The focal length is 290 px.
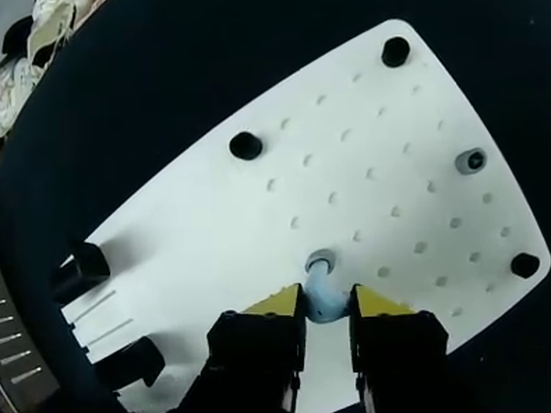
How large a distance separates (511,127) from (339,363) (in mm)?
149

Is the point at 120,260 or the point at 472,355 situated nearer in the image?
the point at 472,355

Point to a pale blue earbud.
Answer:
(324, 281)

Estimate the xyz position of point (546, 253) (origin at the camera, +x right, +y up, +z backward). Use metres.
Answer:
(0.135, -0.029, -0.102)

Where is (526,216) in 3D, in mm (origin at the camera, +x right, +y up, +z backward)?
(120, -9, -104)

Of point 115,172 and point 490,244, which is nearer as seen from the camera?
point 490,244

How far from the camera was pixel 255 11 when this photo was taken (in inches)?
5.52

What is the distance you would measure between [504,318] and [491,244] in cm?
5.0

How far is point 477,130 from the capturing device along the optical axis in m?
0.11

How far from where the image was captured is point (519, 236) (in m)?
0.11

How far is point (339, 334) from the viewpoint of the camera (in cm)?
12.8

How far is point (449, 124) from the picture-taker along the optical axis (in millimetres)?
112

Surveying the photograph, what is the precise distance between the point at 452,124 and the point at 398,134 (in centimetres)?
2.7

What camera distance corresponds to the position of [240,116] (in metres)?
0.14

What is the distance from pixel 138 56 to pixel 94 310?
17.0 centimetres

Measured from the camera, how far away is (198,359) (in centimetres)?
14.8

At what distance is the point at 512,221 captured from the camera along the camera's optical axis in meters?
0.11
